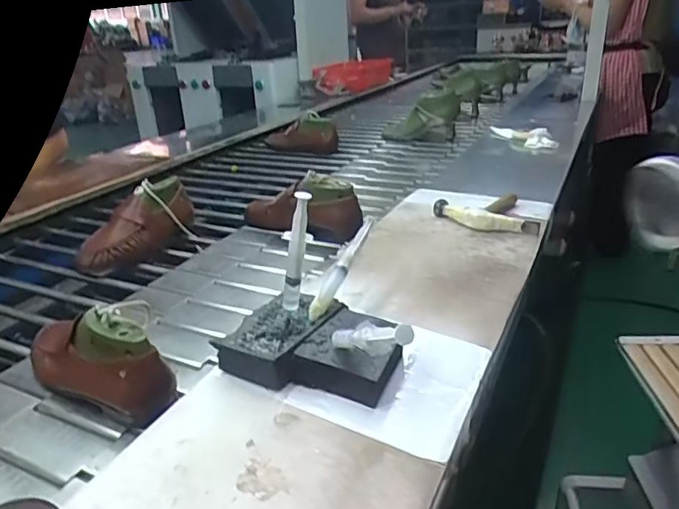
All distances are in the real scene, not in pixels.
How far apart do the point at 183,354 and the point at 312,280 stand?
0.829ft

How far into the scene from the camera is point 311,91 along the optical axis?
2518 millimetres

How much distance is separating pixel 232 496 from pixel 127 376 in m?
0.198

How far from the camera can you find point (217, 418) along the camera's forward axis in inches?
19.56

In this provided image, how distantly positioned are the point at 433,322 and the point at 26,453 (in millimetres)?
432

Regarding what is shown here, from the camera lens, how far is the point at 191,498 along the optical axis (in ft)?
1.365

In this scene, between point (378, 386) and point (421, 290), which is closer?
point (378, 386)

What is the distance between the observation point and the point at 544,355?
1292 millimetres

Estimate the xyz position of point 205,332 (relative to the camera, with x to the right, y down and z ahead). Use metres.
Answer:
(-0.179, 0.104, 0.741)

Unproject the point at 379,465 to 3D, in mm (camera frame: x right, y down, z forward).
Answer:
(31, 167, 440)

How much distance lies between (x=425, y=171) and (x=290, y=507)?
3.579 feet

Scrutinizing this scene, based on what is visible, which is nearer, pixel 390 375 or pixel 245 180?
pixel 390 375

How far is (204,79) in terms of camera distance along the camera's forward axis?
98.05 inches

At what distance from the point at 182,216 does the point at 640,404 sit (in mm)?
1102

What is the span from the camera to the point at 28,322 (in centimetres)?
78.6

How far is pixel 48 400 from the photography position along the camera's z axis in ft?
2.043

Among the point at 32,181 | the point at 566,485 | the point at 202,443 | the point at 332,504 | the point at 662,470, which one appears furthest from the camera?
the point at 32,181

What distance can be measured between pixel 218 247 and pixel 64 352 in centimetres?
43.3

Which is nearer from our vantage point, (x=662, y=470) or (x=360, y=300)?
(x=360, y=300)

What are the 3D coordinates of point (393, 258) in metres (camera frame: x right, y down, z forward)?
(0.074, 0.005, 0.759)

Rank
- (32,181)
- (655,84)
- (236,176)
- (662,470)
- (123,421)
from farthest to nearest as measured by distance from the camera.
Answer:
(655,84) → (236,176) → (32,181) → (662,470) → (123,421)

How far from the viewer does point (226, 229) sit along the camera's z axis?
1.099m

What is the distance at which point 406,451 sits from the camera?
0.456 metres
